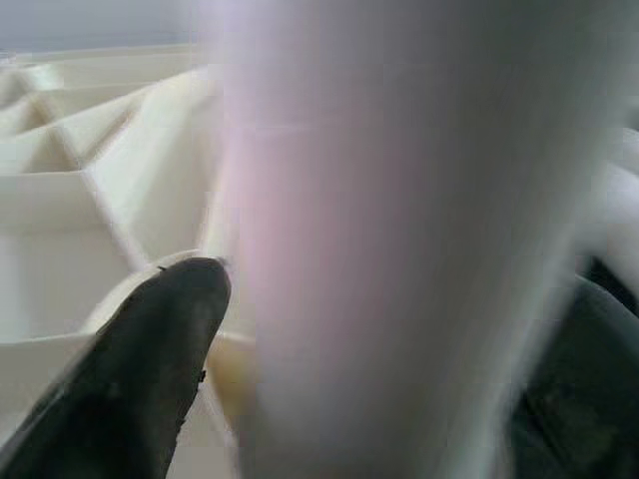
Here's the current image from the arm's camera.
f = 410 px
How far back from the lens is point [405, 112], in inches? Point [405, 112] sits about 2.7 in away.
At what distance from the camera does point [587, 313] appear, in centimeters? 7.4 cm from the camera.
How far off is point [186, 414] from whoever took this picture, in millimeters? Looks like 77 mm.
